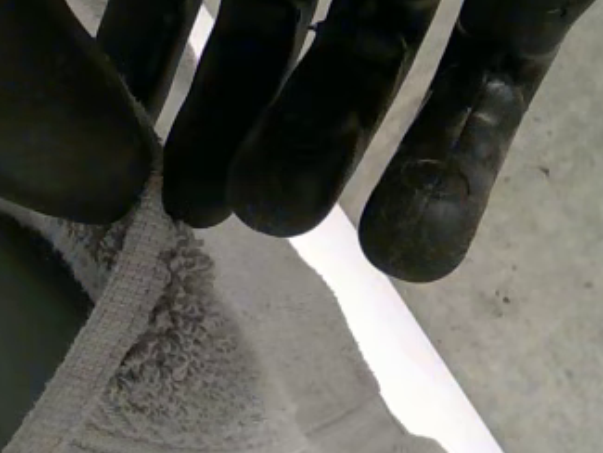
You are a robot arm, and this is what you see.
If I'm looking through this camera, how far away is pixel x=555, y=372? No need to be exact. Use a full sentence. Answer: The estimated depth of pixel x=555, y=372 from the camera is 0.67 m.
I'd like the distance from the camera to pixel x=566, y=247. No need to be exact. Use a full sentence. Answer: Relative to the camera, pixel x=566, y=247 sits at a depth of 0.67 m.
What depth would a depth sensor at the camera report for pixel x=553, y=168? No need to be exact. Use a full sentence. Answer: The camera's distance to pixel x=553, y=168 comes out to 0.68 m.
